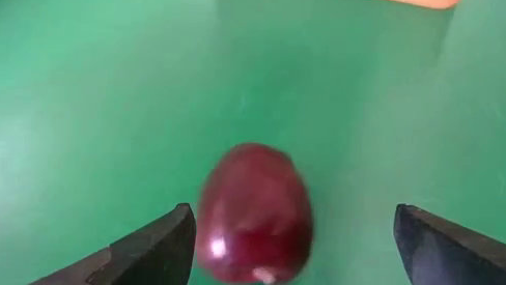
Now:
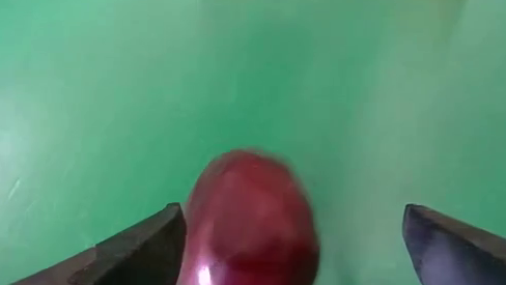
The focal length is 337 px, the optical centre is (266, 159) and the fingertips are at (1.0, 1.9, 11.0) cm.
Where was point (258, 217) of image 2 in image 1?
[263, 197]
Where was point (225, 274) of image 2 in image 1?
[234, 241]
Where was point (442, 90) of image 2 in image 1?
[431, 98]
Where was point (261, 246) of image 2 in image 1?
[266, 221]
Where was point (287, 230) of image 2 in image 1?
[288, 209]
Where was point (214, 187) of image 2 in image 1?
[225, 173]
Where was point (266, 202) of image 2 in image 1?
[270, 186]
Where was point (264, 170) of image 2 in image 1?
[270, 160]
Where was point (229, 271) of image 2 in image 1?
[237, 239]
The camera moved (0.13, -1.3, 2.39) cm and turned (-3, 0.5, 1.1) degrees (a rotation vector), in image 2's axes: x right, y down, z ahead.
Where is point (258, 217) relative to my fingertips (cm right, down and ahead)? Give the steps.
Match in image 1: (263, 197)
Lens distortion: small
With the camera's turn undone = (263, 197) rotated by (3, -0.5, -1.1) degrees = (261, 179)
Parallax in y = 179 - 217 = -38 px
Pixels from centre = 179 - 159 = 20 px
Depth = (focal length * move down - pixels from centre * move ahead) / parallax = (337 * (-1.3) - 20 * 2.39) / (-38) = (-438.1 - 47.8) / (-38) = -485.9 / (-38) = 12.8 cm
Right of the camera = (x - centre x) * depth / focal length = (258 - 266) * 12.8 / 337 = -0.3 cm
Down from the camera = (y - centre y) * depth / focal length = (217 - 159) * 12.8 / 337 = 2.2 cm
From the fingertips = (right, down, depth) - fingertips = (-0.3, 2.2, 12.8) - (1.0, 1.9, 11.0) = (-1.3, 0.3, 1.8) cm
Between the fingers? no
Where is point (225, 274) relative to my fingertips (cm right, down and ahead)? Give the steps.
Match in image 1: (234, 241)
Lens distortion: small
With the camera's turn undone = (234, 241) rotated by (3, -0.5, -1.1) degrees = (233, 223)
Parallax in y = 223 - 274 = -51 px
Pixels from centre = 223 - 159 = 64 px
Depth = (focal length * move down - pixels from centre * move ahead) / parallax = (337 * (-1.3) - 64 * 2.39) / (-51) = (-438.1 - 152.96) / (-51) = -591.06 / (-51) = 11.6 cm
Right of the camera = (x - centre x) * depth / focal length = (225 - 266) * 11.6 / 337 = -1.4 cm
Down from the camera = (y - centre y) * depth / focal length = (274 - 159) * 11.6 / 337 = 4.0 cm
From the fingertips = (right, down, depth) - fingertips = (-1.4, 4.0, 11.6) - (1.0, 1.9, 11.0) = (-2.4, 2.1, 0.6) cm
Between the fingers? no
